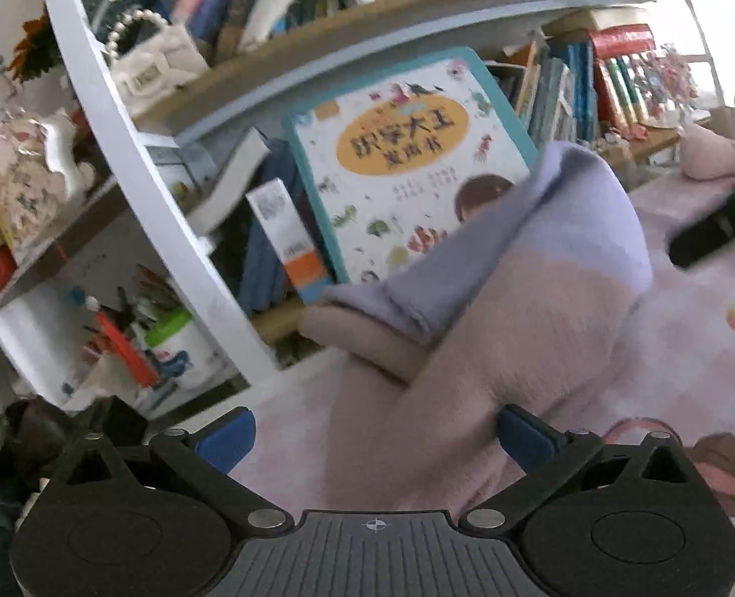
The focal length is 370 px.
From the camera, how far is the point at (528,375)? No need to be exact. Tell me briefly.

The point at (528,375) is at a depth of 0.14 metres.

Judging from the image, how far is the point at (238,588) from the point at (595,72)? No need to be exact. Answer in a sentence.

A string stretched from the point at (238,588) to the point at (595,72) would measure 0.69 metres.

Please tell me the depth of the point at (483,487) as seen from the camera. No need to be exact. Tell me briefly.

The depth of the point at (483,487) is 0.15 metres.

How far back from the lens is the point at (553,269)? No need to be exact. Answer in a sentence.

The range from the camera to the point at (553,269) is 0.17 metres.

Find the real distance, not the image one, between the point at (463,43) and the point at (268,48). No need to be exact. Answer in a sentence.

Measured in 3D, the distance from the point at (463,43) to the point at (268,48) is 0.36 metres.

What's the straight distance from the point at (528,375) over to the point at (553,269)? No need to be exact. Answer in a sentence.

The vector from the point at (528,375) to the point at (553,269) has a length of 0.06 metres.

